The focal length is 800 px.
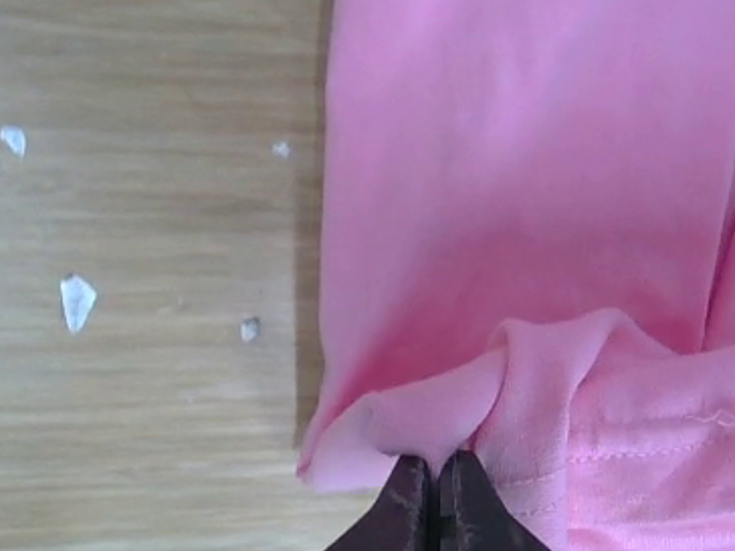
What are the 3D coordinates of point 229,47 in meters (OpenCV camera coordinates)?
(-0.034, -0.056, 0.210)

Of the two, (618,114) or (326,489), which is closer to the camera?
(618,114)

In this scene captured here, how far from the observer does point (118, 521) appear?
10.03 inches

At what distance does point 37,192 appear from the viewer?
0.218 metres

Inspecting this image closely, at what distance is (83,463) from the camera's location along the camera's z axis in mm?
246

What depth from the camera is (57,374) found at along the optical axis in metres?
0.235

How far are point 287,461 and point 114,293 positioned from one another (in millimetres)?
74

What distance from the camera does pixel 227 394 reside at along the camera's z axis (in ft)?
0.799

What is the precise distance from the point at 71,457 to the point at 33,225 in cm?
7.2

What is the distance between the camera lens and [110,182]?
0.218m

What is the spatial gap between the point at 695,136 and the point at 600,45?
3.9 centimetres

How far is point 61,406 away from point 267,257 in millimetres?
76

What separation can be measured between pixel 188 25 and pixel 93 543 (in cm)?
16.2

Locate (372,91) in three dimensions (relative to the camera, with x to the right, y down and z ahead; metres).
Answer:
(0.002, -0.047, 0.213)

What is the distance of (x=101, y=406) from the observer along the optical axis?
0.789 ft

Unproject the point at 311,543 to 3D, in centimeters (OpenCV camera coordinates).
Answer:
(-1.9, 9.2, 26.7)

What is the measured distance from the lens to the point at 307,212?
0.744 ft

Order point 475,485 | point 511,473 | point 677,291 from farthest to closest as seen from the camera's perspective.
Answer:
point 677,291, point 511,473, point 475,485

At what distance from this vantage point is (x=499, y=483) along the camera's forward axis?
146mm

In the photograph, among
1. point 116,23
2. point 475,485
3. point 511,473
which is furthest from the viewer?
point 116,23

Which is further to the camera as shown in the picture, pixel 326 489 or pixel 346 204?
pixel 326 489

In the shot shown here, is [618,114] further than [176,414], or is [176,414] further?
[176,414]

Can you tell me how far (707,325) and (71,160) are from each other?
0.191 m
